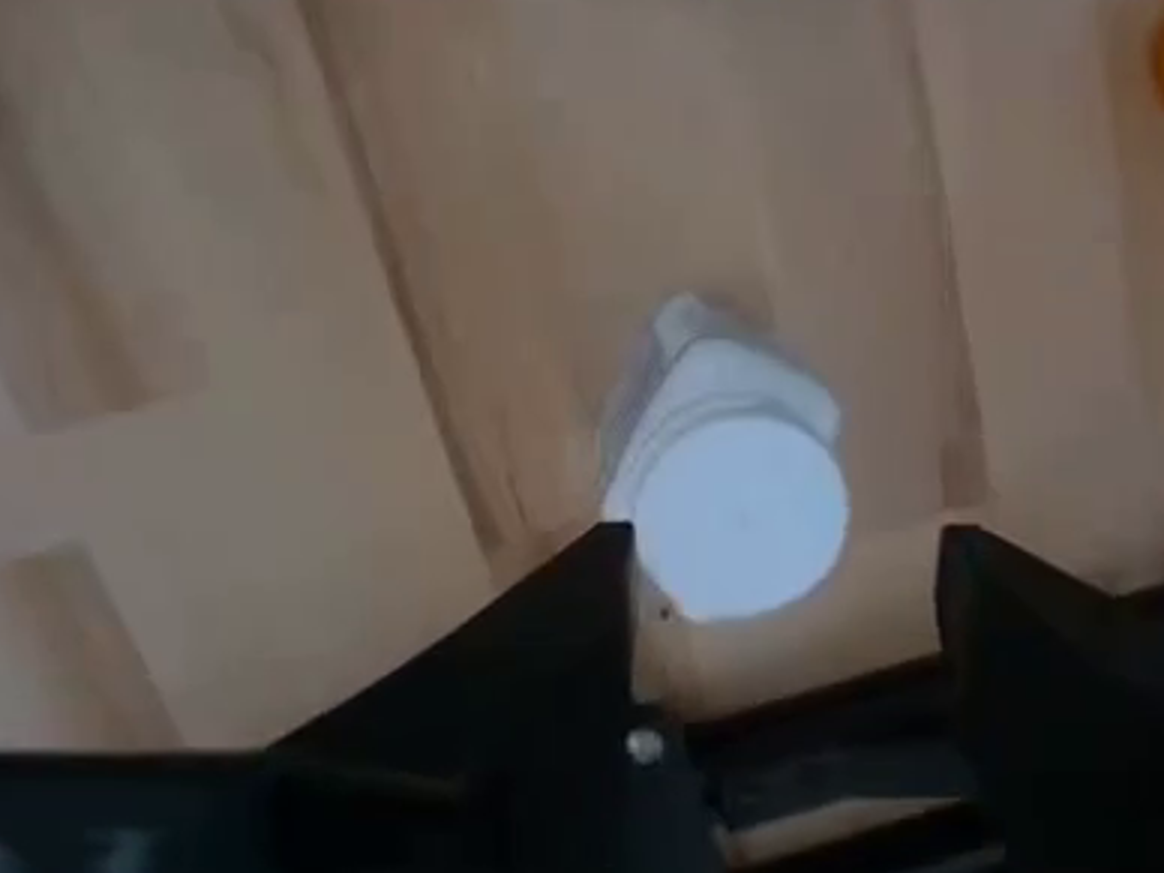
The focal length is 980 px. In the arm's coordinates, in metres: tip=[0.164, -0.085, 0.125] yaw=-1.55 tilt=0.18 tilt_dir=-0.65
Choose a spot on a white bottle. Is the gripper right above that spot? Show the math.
White bottle: at (724, 418)
Where the gripper would land: (738, 456)
Gap right in the picture: about -0.003 m
Gap up in the picture: about 0.006 m
Picture right, in the arm's axes = (cos(yaw), sin(yaw)) = (cos(-1.55), sin(-1.55)) = (0.021, -1.000)
Picture up, in the arm's axes = (-sin(yaw), cos(yaw)) = (1.000, 0.021)
Move = gap right * picture right + gap up * picture up = -0.003 * (0.021, -1.000) + 0.006 * (1.000, 0.021) = (0.006, 0.003) m
Target = tip + move = (0.164, -0.085) + (0.006, 0.003) = (0.170, -0.082) m
Distance to move = sqrt(0.006^2 + 0.003^2) = 0.007 m
Lined up (within 0.02 m)? 0.007 < 0.02, so yes
